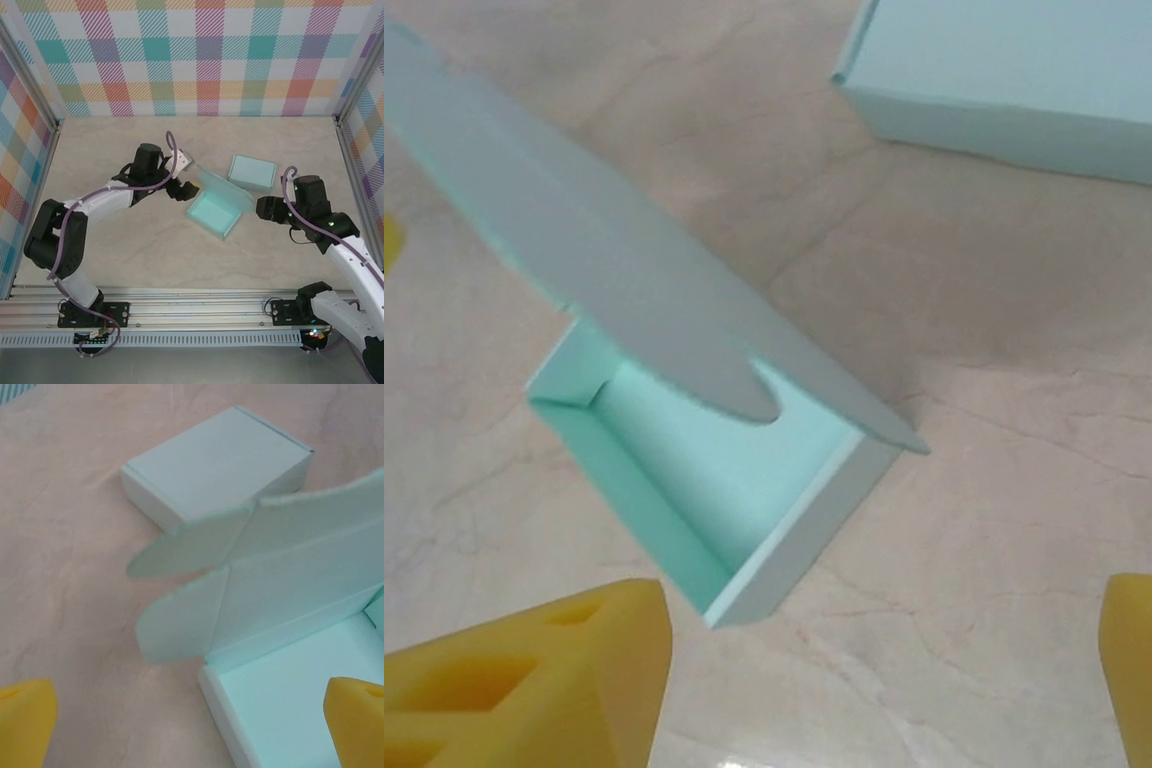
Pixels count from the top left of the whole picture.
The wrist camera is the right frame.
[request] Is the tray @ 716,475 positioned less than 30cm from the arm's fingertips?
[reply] Yes.
